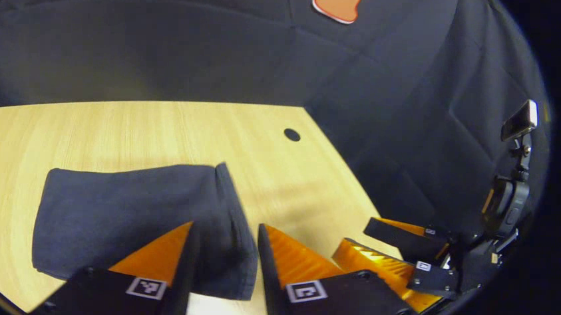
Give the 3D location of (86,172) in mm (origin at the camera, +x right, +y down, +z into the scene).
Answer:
(-263, 32, 204)

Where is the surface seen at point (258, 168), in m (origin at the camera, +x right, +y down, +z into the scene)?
(-0.038, 0.022, 0.375)

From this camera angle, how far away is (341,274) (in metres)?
0.081

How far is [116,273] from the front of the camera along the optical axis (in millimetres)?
56

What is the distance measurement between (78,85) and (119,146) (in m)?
0.147

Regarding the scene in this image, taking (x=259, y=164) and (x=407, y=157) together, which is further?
(x=407, y=157)

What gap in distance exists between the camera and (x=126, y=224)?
20.1 cm

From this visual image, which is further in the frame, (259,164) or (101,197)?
(259,164)

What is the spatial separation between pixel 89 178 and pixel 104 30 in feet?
0.797

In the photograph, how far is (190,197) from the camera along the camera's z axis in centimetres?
27.4

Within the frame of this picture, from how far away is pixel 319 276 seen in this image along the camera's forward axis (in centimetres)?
8.1

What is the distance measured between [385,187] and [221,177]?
30.17 inches

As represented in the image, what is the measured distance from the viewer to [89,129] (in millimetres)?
245

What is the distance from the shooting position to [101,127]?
26.2 centimetres

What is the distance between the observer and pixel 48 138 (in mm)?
186

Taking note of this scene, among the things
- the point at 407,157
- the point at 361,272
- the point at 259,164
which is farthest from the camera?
the point at 407,157

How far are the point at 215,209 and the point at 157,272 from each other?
0.693ft

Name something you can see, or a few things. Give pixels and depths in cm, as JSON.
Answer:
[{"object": "jeans", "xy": [125, 221], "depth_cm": 20.3}]
